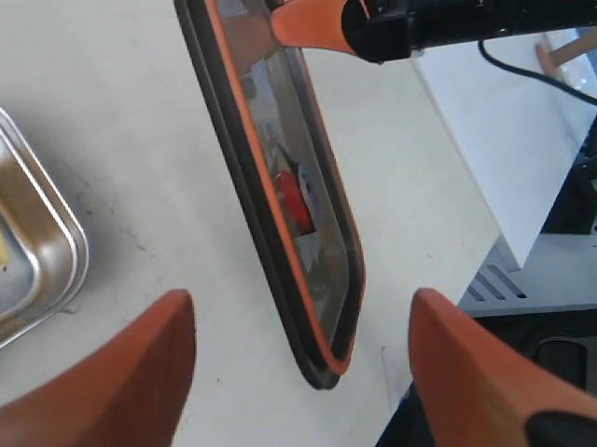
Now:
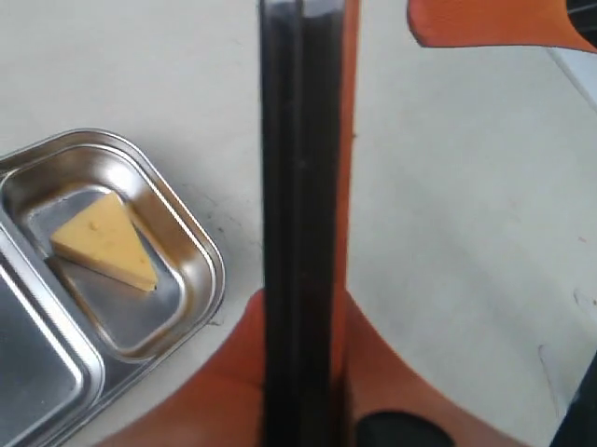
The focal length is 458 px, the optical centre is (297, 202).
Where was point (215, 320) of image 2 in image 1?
[69, 308]
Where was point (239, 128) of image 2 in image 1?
[124, 109]
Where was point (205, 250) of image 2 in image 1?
[69, 231]
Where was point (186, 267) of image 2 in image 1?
[44, 249]
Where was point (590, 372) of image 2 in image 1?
hidden
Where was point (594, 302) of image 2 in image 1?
hidden
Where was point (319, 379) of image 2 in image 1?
moved
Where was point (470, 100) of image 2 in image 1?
[353, 120]
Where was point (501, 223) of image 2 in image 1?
[365, 236]
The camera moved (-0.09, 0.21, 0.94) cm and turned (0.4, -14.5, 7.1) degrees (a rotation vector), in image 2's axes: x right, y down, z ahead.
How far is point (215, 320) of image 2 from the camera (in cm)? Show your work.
Same point in image 1: (69, 308)
Lens distortion: small
Without the rotation = (69, 308) rotated by (-0.4, 14.5, -7.1) degrees = (213, 321)
Shift in x = 213 - 215 = -2 px, too small to triangulate
Depth by eye: about 34.5 cm
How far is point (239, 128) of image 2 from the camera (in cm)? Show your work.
Same point in image 1: (124, 109)
Lens distortion: small
Without the rotation = (124, 109) rotated by (-0.4, 14.5, -7.1) degrees = (238, 132)
Shift in y = 132 - 128 = 4 px, too small to triangulate
Depth by eye: about 42.3 cm
